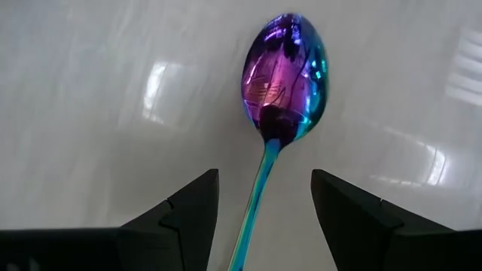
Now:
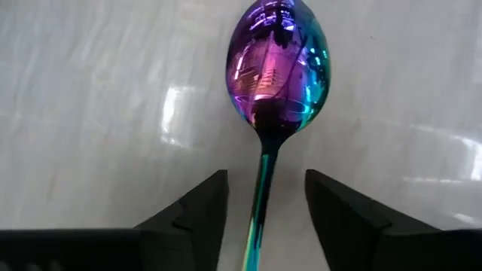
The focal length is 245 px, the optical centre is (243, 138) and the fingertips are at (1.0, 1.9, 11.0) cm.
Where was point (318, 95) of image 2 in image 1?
[316, 104]
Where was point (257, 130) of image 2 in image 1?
[262, 134]
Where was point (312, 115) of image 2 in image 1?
[310, 126]
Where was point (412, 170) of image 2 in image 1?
[382, 171]
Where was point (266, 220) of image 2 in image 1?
[257, 216]
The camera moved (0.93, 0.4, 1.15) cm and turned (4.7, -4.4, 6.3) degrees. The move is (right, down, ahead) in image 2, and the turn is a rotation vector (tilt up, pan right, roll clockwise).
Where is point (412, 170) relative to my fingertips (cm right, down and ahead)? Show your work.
Match in image 1: (382, 171)
Lens distortion: small
Corrected for the turn = (382, 171) rotated by (-4.7, 4.4, -6.3) degrees = (414, 176)
Parallax in y = 176 - 170 = 6 px, too small to triangulate
Estimated depth ≈ 11.5 cm
Right of the camera = (x - centre x) × depth / focal length = (412 - 243) × 11.5 / 245 = 7.9 cm
Down from the camera = (y - centre y) × depth / focal length = (170 - 138) × 11.5 / 245 = 1.5 cm
From the fingertips = (right, down, depth) - fingertips = (7.9, 1.5, 11.5) - (1.0, 1.9, 11.0) = (6.9, -0.4, 0.5) cm
Would closing now pinch that exact spot? no
